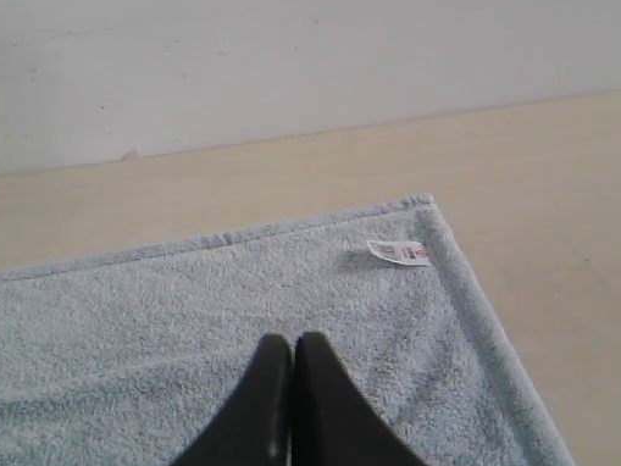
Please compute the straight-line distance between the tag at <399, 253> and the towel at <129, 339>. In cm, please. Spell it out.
Twenty-one centimetres
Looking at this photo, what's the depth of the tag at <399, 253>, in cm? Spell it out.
Forty-seven centimetres
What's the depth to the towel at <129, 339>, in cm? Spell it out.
Forty-two centimetres
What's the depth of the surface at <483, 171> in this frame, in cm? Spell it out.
Fifty-six centimetres
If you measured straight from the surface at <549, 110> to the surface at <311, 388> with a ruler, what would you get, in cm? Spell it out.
Sixty-four centimetres
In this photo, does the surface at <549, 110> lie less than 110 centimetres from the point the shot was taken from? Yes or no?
Yes
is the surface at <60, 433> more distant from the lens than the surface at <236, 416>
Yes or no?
Yes
